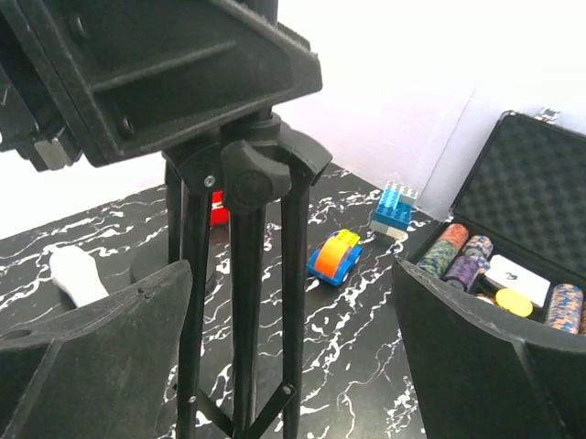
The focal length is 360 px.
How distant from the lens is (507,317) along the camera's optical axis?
0.087 meters

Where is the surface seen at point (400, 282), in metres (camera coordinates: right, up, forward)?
(0.041, -0.023, 0.138)

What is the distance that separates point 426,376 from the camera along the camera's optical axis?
11.2 centimetres

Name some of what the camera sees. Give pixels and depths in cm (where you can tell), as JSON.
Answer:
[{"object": "tripod legs", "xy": [243, 302], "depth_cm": 19.0}, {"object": "blue block", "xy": [397, 210], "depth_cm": 65.9}, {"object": "red block", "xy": [214, 205]}, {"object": "white microphone", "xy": [79, 274], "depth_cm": 42.9}, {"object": "toy car", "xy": [333, 255], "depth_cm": 51.3}]

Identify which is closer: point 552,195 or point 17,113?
point 17,113

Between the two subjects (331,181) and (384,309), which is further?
(331,181)

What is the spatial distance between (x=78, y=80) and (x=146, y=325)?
0.237 feet

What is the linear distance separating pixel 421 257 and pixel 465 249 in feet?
0.331

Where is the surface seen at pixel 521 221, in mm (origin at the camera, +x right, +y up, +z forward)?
(391, 2, 610)

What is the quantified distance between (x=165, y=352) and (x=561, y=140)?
637 millimetres

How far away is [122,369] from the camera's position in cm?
9.1

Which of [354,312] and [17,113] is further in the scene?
[354,312]

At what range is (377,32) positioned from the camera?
2.223 ft

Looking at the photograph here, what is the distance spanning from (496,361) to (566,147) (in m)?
0.613

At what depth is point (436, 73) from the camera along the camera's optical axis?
638 mm

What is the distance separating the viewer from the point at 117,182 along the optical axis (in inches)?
25.46

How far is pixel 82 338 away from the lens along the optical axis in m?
0.074

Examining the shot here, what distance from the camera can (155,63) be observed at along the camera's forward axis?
0.112 metres
